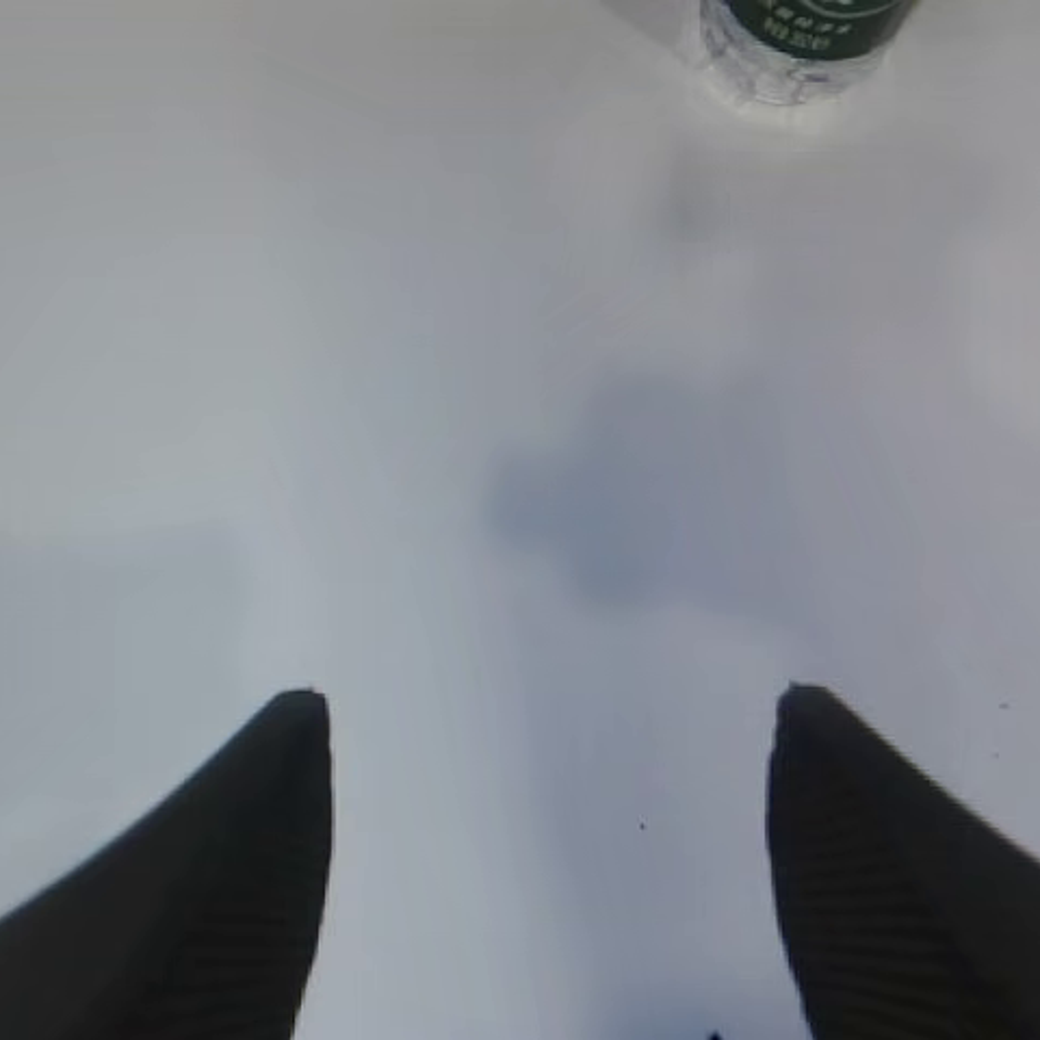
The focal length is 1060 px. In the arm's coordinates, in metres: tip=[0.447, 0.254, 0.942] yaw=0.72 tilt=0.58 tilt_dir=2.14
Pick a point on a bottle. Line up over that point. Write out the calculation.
Bottle: pixel (783, 53)
Spot straight below the gripper: (479, 732)
Gap right in the image ≈ 0.080 m
Gap up in the image ≈ 0.189 m
Image right, in the arm's axes = (cos(yaw), sin(yaw)) = (cos(0.72), sin(0.72)) = (0.752, 0.659)
Image up, in the arm's axes = (-sin(yaw), cos(yaw)) = (-0.659, 0.752)
Move = gap right · image right + gap up · image up = 0.080 · (0.752, 0.659) + 0.189 · (-0.659, 0.752) = (-0.064, 0.195) m
Goal = tip + move = (0.447, 0.254) + (-0.064, 0.195) = (0.383, 0.449) m
Length of the move = √((-0.064)² + 0.195²) = 0.205 m
Lined up before moving (within 0.02 m)? 0.205 ≥ 0.02, so no
